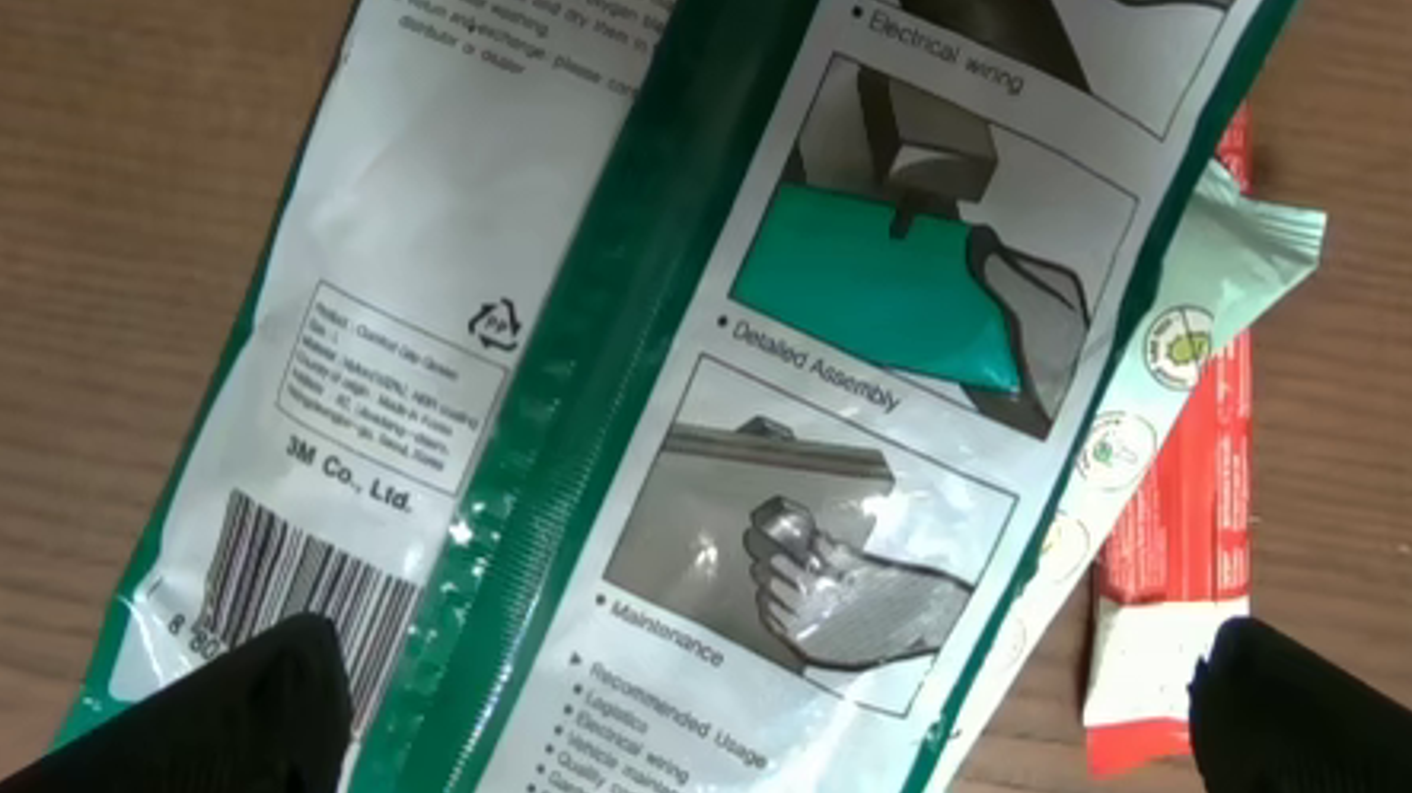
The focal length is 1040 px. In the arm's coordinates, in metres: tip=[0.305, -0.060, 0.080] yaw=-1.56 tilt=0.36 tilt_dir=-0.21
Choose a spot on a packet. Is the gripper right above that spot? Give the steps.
Packet: pixel (674, 355)
Where the gripper would land: (724, 499)
Error right in the image ≈ -0.007 m
Error up in the image ≈ 0.022 m
Image right, in the arm's axes = (cos(yaw), sin(yaw)) = (cos(-1.56), sin(-1.56)) = (0.011, -1.000)
Image up, in the arm's axes = (-sin(yaw), cos(yaw)) = (1.000, 0.011)
Move = error right × image right + error up × image up = -0.007 × (0.011, -1.000) + 0.022 × (1.000, 0.011) = (0.022, 0.007) m
New position = tip + move = (0.305, -0.060) + (0.022, 0.007) = (0.327, -0.053) m
Length of the move = √(0.022² + 0.007²) = 0.023 m
Lined up (within 0.02 m)? 0.023 ≥ 0.02, so no
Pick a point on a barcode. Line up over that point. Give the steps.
Barcode: pixel (278, 578)
Where the gripper would land: (724, 499)
Error right in the image ≈ -0.070 m
Error up in the image ≈ -0.016 m
Image right, in the arm's axes = (cos(yaw), sin(yaw)) = (cos(-1.56), sin(-1.56)) = (0.011, -1.000)
Image up, in the arm's axes = (-sin(yaw), cos(yaw)) = (1.000, 0.011)
Move = error right × image right + error up × image up = -0.070 × (0.011, -1.000) + (-0.016) × (1.000, 0.011) = (-0.017, 0.070) m
New position = tip + move = (0.305, -0.060) + (-0.017, 0.070) = (0.288, 0.010) m
Length of the move = √((-0.017)² + 0.070²) = 0.072 m
Lined up before moving (within 0.02 m)? 0.072 ≥ 0.02, so no
